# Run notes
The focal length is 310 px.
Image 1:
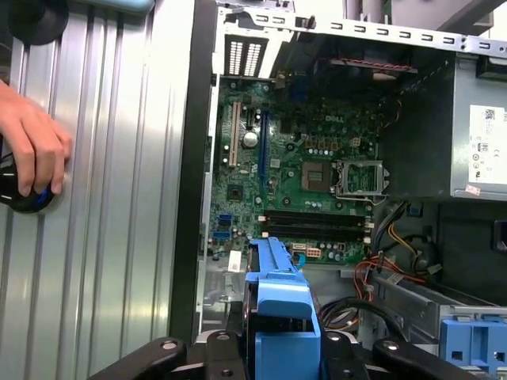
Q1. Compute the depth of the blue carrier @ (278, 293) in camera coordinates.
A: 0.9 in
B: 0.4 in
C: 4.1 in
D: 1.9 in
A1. C

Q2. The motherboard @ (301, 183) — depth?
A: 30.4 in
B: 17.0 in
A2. B

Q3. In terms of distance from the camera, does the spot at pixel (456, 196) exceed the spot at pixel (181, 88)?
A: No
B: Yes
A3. A

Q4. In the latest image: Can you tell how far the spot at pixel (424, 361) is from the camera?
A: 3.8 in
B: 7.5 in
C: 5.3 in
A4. A

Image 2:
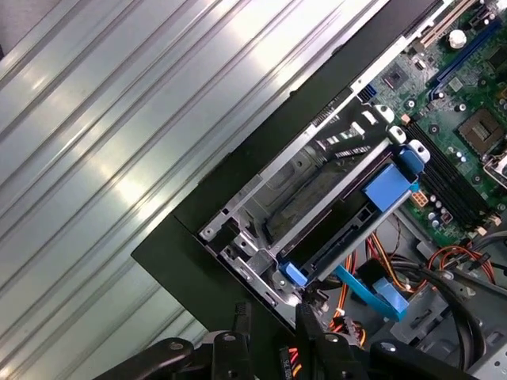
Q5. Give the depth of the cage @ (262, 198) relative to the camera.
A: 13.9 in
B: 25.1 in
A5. A

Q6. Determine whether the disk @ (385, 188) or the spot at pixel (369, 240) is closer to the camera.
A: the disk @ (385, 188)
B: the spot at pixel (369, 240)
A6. A

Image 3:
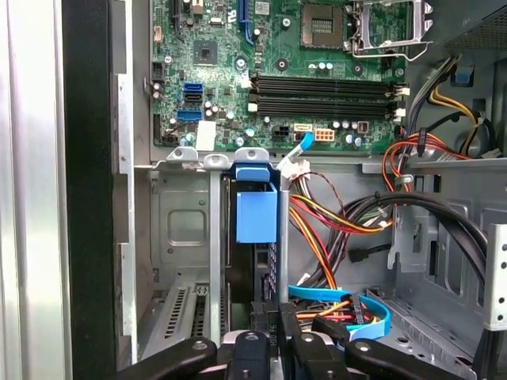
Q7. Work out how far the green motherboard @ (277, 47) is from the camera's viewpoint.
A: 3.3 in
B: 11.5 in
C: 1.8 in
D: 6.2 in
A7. B

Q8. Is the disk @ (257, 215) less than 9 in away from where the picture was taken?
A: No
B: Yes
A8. B

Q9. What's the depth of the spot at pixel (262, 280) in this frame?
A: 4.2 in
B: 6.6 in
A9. B

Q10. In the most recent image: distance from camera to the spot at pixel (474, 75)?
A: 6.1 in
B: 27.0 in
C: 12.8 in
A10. C

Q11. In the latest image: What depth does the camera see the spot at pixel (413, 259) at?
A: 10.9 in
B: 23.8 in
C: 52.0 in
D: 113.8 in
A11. A

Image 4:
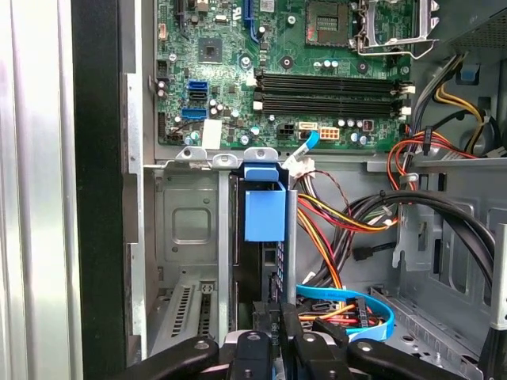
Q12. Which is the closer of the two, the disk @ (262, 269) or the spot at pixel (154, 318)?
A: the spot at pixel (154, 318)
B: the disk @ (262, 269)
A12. B

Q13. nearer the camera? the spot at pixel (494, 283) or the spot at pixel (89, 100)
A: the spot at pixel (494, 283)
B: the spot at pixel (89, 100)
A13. B

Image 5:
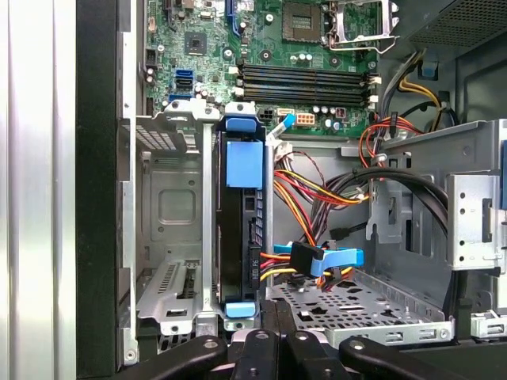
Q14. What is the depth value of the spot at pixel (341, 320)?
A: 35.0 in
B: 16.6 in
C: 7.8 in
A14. C

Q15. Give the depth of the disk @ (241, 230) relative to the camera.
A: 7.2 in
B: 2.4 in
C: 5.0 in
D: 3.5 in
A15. A

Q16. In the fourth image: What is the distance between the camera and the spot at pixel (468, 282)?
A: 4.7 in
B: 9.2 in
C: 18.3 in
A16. B

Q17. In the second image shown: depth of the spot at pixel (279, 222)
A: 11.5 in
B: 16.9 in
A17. A

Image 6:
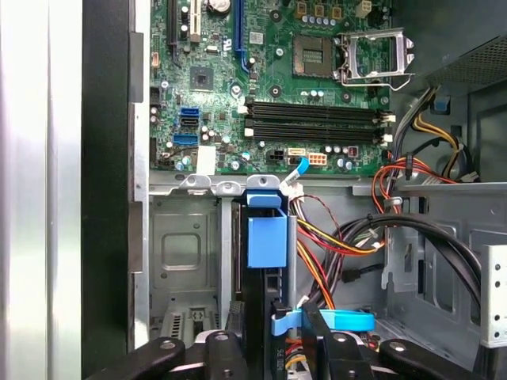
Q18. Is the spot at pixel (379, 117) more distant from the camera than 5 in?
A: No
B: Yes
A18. B

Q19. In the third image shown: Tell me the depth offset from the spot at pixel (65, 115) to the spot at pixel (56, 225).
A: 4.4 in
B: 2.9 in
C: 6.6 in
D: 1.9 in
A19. C

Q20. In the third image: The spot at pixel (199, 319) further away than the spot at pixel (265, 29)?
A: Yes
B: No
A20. B

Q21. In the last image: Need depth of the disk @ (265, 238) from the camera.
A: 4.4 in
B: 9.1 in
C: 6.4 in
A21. C

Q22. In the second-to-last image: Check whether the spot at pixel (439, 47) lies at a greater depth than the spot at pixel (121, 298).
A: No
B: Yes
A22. B

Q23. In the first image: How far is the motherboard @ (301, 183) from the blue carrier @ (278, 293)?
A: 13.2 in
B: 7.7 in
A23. A

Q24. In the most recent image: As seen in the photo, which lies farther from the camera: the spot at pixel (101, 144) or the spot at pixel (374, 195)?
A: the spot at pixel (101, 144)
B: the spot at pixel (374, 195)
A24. B

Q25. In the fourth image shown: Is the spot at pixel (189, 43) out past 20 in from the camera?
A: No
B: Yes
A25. A

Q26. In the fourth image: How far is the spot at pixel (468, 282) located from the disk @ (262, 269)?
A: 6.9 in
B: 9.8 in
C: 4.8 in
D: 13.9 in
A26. A

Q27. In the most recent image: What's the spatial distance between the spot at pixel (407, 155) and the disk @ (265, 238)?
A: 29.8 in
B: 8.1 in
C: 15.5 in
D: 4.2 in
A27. B

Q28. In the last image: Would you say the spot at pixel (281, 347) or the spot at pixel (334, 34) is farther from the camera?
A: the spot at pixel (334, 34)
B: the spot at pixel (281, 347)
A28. A

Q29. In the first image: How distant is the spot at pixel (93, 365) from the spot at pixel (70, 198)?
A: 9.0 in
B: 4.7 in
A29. A

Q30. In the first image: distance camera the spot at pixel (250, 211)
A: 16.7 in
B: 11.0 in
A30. A

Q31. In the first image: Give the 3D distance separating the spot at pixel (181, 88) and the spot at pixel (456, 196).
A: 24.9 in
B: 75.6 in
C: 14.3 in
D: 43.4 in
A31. C

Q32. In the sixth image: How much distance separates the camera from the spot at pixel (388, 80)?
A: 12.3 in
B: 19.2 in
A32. A

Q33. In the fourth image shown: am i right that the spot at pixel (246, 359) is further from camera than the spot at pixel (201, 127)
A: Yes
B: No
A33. B

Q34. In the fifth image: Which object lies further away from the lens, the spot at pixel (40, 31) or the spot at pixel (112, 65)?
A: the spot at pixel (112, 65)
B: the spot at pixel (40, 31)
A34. B

